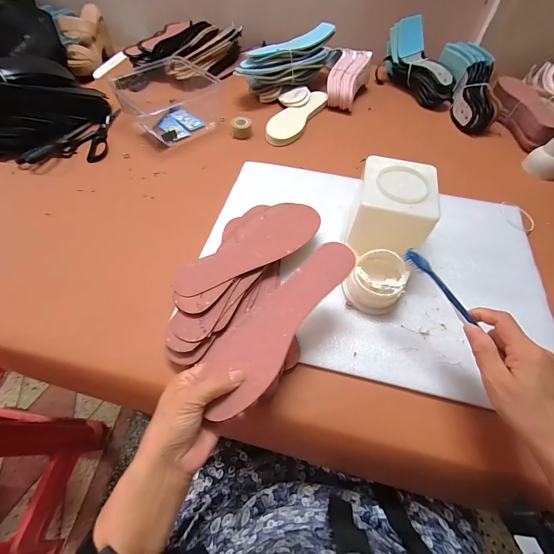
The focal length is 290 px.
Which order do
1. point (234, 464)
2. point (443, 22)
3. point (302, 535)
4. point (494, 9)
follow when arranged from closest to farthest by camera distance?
point (302, 535) → point (234, 464) → point (494, 9) → point (443, 22)

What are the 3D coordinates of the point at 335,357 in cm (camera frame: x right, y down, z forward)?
(7.4, 10.2, 36.7)

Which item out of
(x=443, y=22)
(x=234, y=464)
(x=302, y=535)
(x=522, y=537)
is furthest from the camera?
(x=443, y=22)

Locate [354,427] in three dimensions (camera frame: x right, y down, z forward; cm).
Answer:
(9.6, 18.6, 35.5)

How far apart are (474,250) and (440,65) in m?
0.511

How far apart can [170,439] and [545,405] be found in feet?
1.047

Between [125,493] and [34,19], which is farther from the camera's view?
[34,19]

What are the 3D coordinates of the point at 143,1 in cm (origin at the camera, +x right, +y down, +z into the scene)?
(-47.9, -98.8, 103.0)

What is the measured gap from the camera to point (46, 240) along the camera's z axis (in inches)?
18.66

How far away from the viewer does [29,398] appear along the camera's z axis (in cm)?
108.1

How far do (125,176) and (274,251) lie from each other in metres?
0.374

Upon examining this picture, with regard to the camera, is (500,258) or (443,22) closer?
(500,258)

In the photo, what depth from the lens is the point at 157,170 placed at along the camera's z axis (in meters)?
0.578

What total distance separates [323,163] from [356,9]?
54.7 centimetres

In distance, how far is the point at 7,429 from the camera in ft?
2.322

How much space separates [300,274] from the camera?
34.0 cm

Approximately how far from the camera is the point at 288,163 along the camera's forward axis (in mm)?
591

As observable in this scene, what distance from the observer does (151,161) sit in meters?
0.594

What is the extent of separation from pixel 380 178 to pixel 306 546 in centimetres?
42.9

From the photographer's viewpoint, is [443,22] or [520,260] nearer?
[520,260]

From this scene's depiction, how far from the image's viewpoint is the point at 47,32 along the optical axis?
2.897ft

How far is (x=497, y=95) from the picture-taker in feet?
2.119

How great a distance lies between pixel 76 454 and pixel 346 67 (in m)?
1.330
